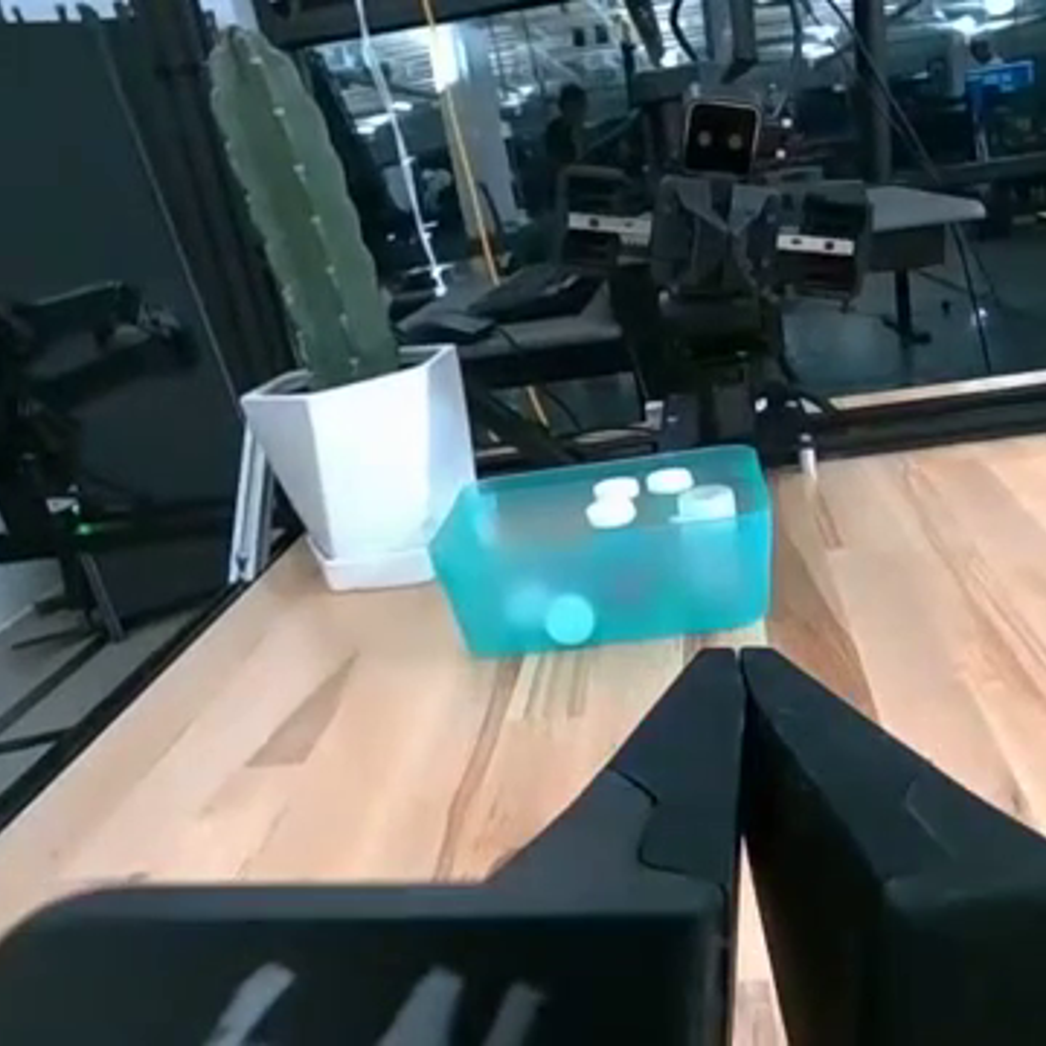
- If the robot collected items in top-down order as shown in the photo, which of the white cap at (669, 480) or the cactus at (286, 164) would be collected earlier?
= the cactus
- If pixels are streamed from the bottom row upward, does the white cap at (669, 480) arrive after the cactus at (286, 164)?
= no
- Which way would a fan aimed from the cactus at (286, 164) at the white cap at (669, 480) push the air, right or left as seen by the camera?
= right
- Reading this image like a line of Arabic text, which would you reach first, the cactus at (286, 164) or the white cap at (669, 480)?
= the white cap
